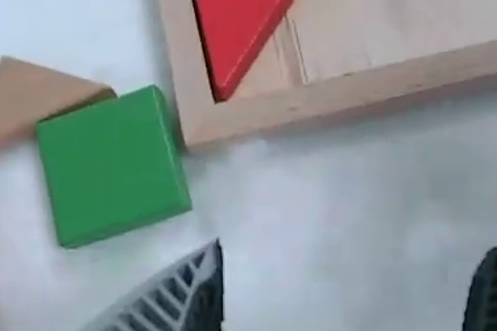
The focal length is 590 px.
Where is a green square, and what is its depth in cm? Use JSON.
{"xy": [110, 156], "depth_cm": 15.2}
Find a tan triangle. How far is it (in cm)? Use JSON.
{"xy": [25, 94], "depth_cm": 16.1}
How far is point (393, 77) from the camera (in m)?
0.149
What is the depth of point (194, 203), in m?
0.155
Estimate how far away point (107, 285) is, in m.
0.152
